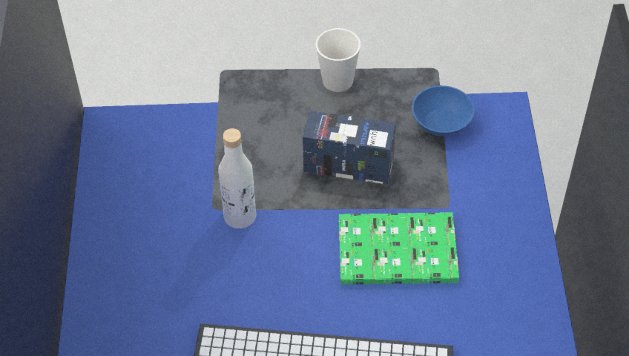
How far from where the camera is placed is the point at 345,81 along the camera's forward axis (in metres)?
2.406

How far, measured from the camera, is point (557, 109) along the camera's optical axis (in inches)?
129.37

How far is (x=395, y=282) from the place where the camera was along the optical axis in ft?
7.045

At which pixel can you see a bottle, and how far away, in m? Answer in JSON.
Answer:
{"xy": [236, 182], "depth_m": 2.120}

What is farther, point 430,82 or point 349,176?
point 430,82

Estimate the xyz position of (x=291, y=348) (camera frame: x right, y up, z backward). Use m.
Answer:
(-0.039, -0.288, -2.055)

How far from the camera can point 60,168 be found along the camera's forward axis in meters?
2.173

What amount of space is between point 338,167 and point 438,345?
1.334 feet

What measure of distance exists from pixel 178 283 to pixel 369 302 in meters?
0.339

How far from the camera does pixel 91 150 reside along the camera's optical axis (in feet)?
7.693

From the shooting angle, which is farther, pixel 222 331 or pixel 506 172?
pixel 506 172

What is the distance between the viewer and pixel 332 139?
2220 millimetres

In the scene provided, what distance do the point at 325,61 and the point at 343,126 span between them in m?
0.179

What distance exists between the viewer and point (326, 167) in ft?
7.490

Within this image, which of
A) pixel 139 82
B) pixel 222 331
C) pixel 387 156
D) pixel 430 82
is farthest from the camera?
pixel 139 82

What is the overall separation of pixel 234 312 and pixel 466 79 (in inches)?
57.00

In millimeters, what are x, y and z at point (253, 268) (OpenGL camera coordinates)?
(-109, -161, -2175)

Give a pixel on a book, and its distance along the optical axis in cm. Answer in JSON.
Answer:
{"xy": [397, 248], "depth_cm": 217.8}

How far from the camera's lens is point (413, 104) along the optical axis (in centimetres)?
235.2
